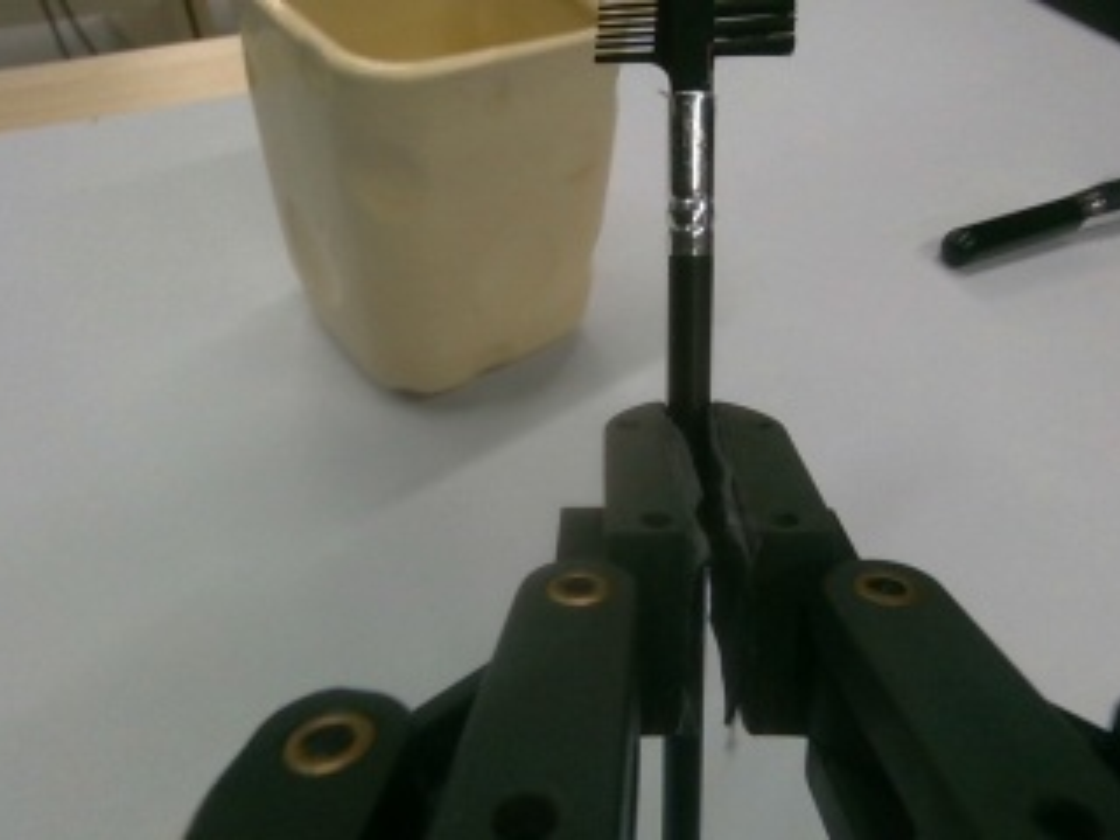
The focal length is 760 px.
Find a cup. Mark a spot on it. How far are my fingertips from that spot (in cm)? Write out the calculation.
Where the fingertips would meet: at (681, 470), depth ≈ 11.4 cm
Cup: at (432, 99), depth ≈ 16.3 cm
Forward = object depth - fingertip depth = 16.3 - 11.4 = 4.9 cm
Right of the fingertips ≈ -4.9 cm
Down from the fingertips ≈ -7.7 cm
Straight-line distance = sqrt(forward^2 + right^2 + down^2) = sqrt(4.9^2 + (-4.9)^2 + (-7.7)^2) = 10.4 cm
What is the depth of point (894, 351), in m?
0.288
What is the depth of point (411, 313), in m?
0.208
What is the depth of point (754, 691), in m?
0.080
